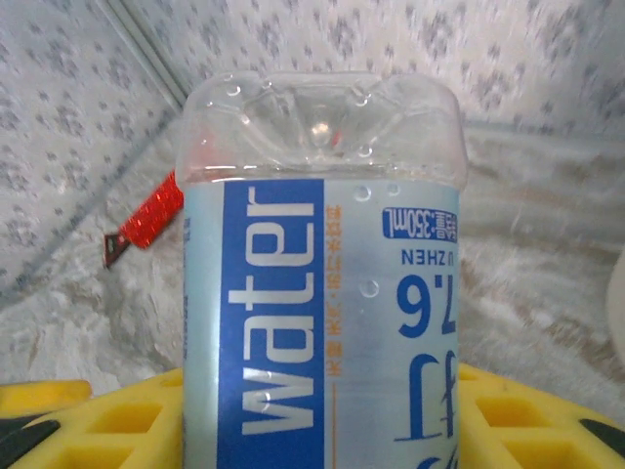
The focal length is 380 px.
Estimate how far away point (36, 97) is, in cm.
53.9
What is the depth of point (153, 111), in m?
0.69
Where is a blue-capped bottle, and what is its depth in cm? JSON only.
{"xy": [322, 180], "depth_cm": 6.2}
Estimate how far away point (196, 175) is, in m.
0.07
